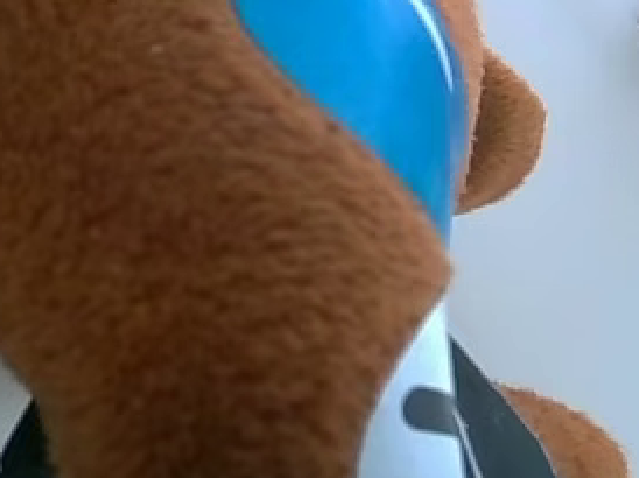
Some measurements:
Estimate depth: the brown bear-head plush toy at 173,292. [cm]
5.1
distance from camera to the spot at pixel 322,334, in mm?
53
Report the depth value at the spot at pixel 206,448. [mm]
51
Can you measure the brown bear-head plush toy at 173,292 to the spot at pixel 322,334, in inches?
0.3
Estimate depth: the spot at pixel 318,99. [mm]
57
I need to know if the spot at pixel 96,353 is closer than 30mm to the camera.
no
